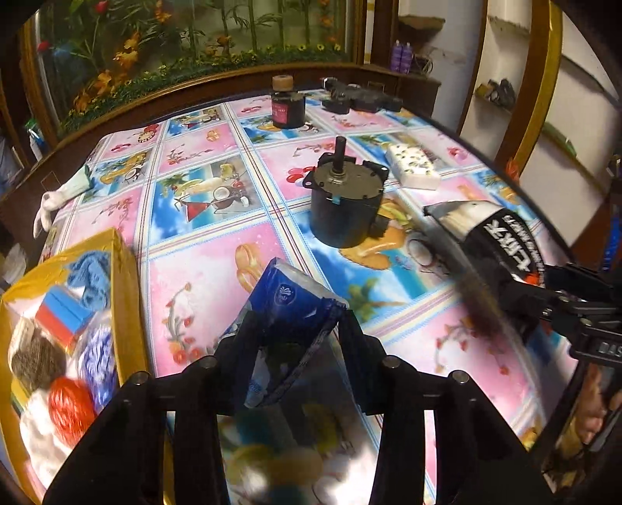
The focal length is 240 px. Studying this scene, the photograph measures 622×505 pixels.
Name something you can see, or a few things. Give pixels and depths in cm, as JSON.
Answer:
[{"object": "yellow box", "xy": [124, 272], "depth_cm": 16.0}, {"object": "blue tissue pack", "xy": [289, 299], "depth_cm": 11.7}, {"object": "white tissue pack", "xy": [411, 166], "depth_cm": 25.5}, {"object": "dark ink bottle", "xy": [287, 104], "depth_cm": 32.9}, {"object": "packet", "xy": [501, 241], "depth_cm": 12.2}, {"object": "black gadget", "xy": [358, 97], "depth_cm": 41.3}]

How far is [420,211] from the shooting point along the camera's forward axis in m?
0.240

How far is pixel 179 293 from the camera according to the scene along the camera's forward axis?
0.595ft

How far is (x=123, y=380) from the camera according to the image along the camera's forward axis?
0.321 ft

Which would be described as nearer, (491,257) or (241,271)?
(491,257)

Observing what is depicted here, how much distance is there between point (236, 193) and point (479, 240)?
238 mm

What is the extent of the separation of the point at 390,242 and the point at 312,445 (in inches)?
7.12

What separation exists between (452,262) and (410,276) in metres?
0.054

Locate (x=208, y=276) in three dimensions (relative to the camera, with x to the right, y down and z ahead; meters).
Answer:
(-0.075, 0.017, 0.191)

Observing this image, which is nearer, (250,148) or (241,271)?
(241,271)

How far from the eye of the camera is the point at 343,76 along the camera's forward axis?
1083 millimetres

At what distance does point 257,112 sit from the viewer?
1.384 feet

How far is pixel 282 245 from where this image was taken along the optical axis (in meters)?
0.211

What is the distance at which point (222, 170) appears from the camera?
28.6 centimetres

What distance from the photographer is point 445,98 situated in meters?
1.143

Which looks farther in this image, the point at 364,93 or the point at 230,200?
the point at 364,93

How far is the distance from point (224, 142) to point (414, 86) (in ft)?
4.679

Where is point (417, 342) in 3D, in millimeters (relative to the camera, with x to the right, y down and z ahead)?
(88, 65, 155)
